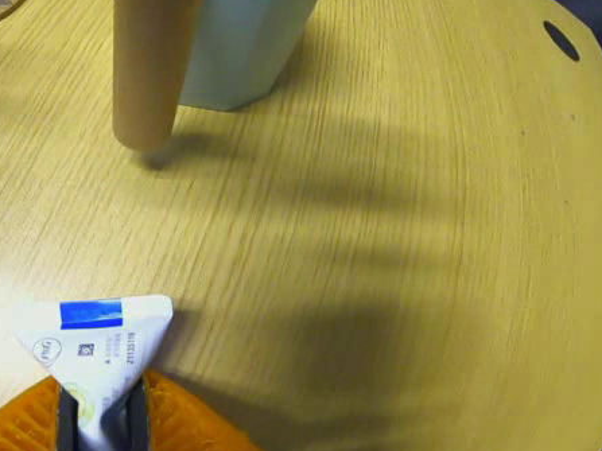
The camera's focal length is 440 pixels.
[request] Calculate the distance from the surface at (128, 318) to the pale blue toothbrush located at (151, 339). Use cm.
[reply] no pale blue toothbrush visible
[request] Give the pixel coordinates of the white toothpaste tube.
[reply] (98, 345)
[request] please estimate depth for the surface at (96, 307)
Use cm.
[reply] about 12.0 cm
